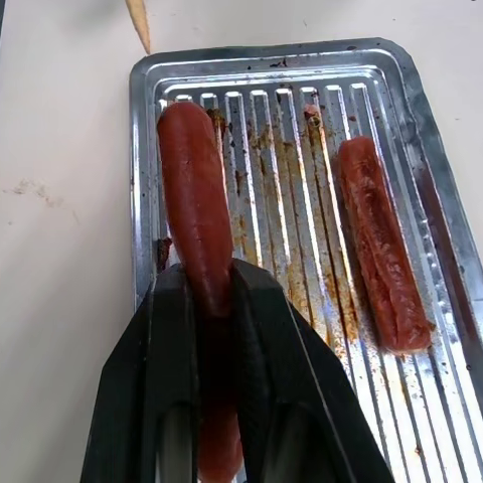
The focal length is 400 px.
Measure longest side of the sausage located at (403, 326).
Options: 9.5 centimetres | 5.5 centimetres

9.5 centimetres

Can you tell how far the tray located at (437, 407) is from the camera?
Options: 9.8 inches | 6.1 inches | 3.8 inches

6.1 inches

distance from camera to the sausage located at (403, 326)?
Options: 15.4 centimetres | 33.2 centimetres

15.4 centimetres

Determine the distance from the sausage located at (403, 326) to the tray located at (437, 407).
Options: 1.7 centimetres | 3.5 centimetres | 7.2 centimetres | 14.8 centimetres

3.5 centimetres

